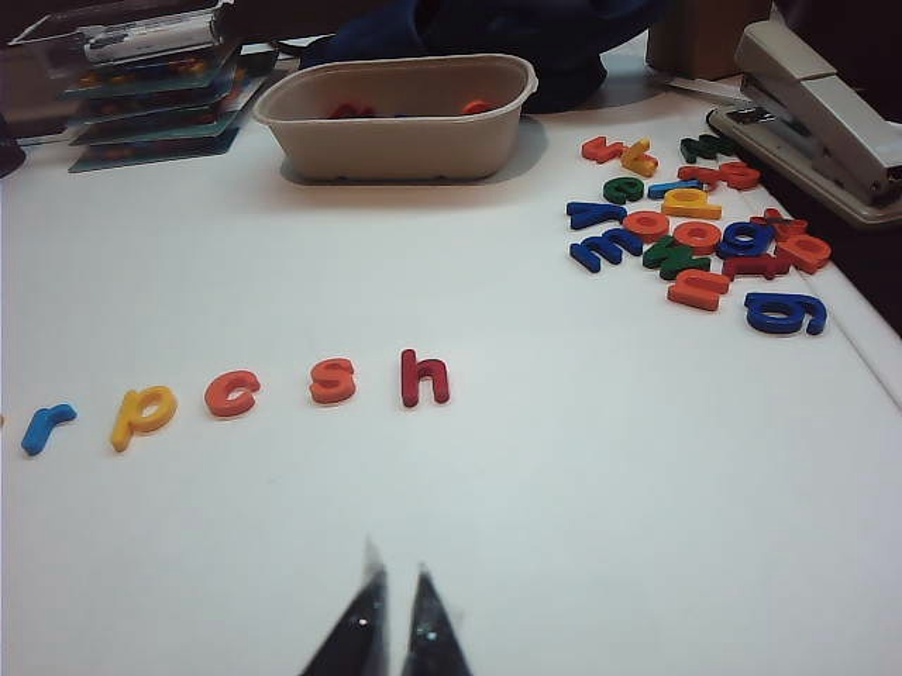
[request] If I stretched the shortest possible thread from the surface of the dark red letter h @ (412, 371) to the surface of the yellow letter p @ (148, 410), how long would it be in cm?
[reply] about 10.1 centimeters
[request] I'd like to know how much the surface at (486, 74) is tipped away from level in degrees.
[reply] about 74 deg
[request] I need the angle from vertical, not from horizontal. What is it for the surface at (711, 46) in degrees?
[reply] about 0 deg
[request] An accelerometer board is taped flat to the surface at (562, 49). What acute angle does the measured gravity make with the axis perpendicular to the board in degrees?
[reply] about 84 deg
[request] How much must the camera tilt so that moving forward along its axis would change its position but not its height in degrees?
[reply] about 40 deg
